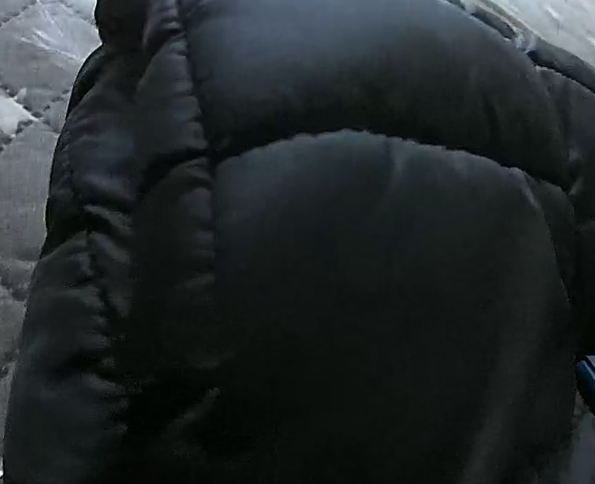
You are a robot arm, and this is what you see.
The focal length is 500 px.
By my estimate, pixel <123, 326> is eight centimetres from the camera.
A straight line from the black puffer jacket at <355, 157> to pixel <66, 365> would be seven centimetres long.
In camera coordinates, the black puffer jacket at <355, 157> has a depth of nine centimetres.
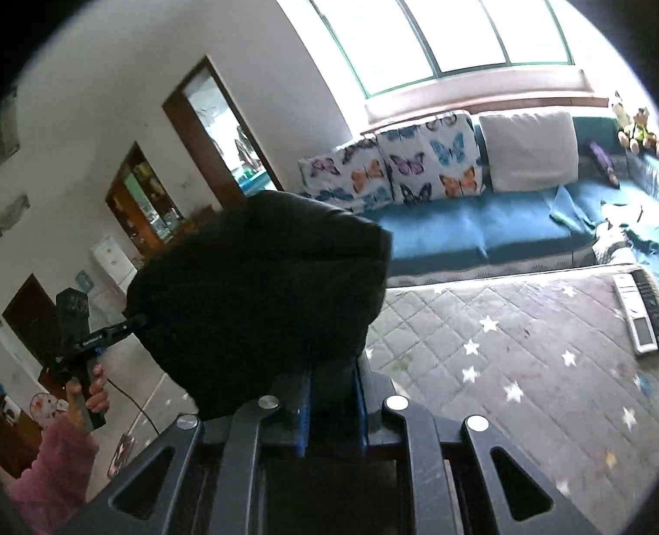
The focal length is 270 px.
By my estimate, the blue sofa at <480, 232> is one hundred six centimetres from the camera.
A straight line from the blue sofa at <480, 232> to pixel <450, 289> would be eighty-two centimetres long.
In camera coordinates, pixel <450, 289> has a depth of forty-three centimetres.
